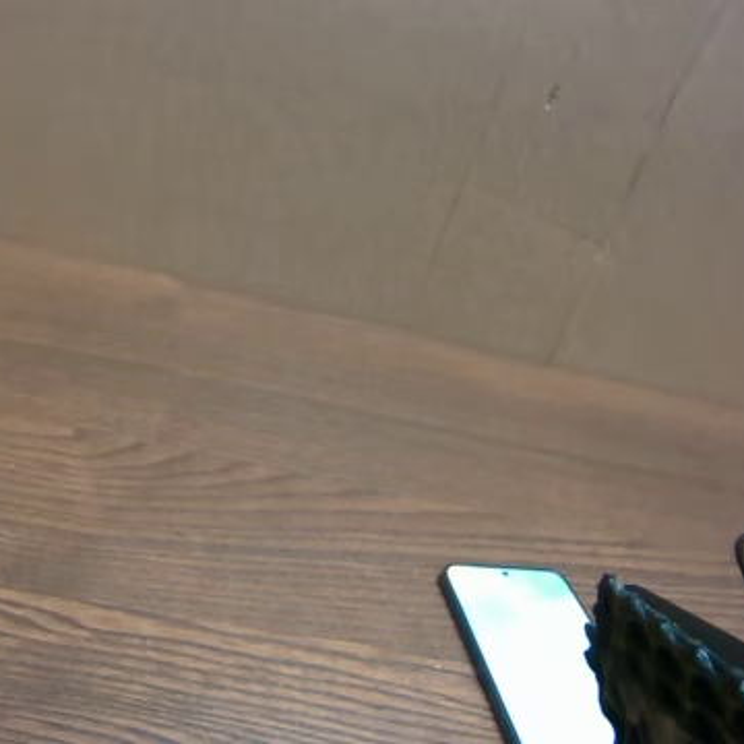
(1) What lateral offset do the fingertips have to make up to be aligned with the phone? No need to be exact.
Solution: Right 120 mm.
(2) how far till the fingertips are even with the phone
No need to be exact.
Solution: 178 mm.
